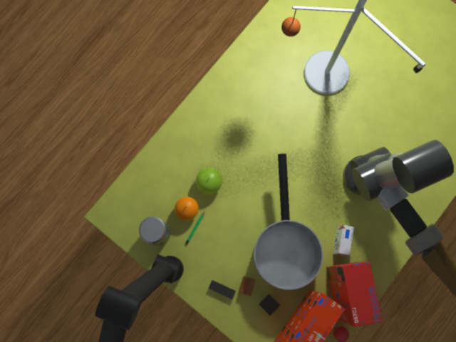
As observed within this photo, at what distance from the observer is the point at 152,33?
7.811 ft

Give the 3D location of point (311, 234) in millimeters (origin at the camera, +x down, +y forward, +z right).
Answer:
(162, 1390, 212)

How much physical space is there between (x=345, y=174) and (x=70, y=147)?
1286 millimetres

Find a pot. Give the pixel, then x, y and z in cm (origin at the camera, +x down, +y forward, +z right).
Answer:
[287, 246], at (19.8, 144.5, 15.7)

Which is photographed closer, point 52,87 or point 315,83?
point 315,83

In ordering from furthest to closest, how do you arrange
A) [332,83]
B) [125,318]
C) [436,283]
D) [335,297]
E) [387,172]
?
[436,283]
[332,83]
[335,297]
[387,172]
[125,318]

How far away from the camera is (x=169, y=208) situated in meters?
1.467

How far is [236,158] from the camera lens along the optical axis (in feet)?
4.892

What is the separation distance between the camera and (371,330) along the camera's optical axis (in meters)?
2.157

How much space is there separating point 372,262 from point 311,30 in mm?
666

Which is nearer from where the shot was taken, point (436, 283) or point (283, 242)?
point (283, 242)

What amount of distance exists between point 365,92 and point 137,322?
1.271 metres

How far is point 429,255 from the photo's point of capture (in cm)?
113.6

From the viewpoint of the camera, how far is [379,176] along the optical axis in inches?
45.91

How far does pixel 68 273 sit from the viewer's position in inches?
86.49

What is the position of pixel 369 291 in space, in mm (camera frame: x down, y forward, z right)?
(270, 1235, 318)

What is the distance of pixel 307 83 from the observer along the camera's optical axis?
4.996 ft

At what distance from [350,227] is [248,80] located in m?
0.491
